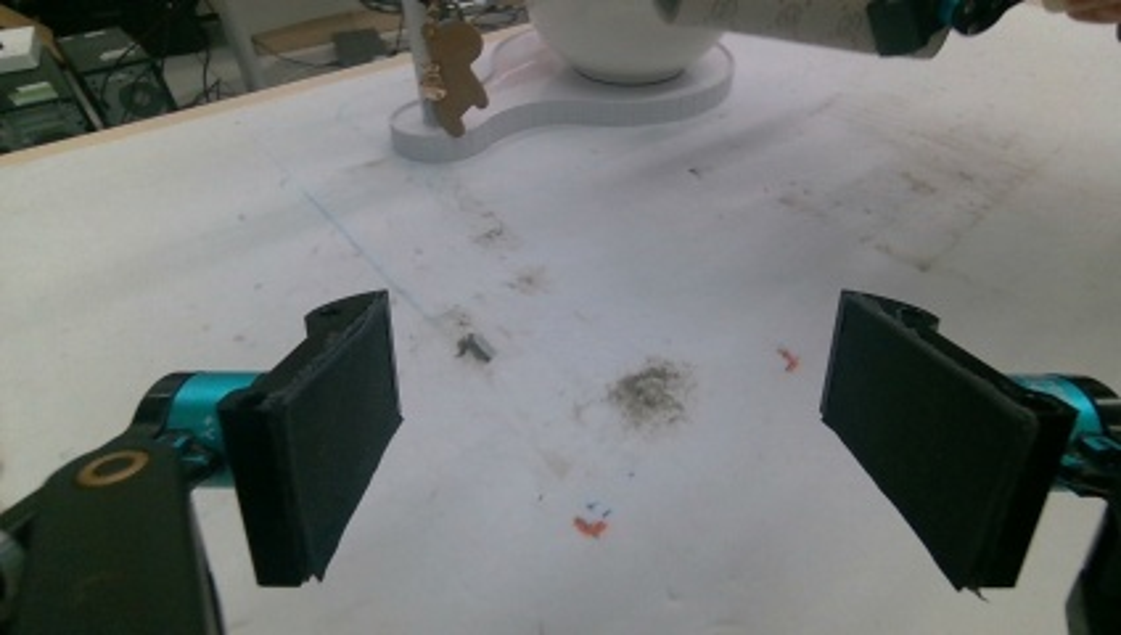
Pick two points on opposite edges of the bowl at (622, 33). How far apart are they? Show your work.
Physical size ≈ 10.3 cm
Edges: (545, 42), (715, 42)
Size in pixels = 715 - 545 = 170 px
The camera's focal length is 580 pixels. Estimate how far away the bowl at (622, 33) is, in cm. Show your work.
Distance = focal length * physical size / size in pixels = 580 * 10.3 / 170 = 35.1 cm
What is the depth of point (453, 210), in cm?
28.6
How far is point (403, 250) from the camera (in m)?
0.26
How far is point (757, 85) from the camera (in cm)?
40.3
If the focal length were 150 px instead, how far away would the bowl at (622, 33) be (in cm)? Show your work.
Distance = focal length * physical size / size in pixels = 150 * 10.3 / 170 = 9.1 cm
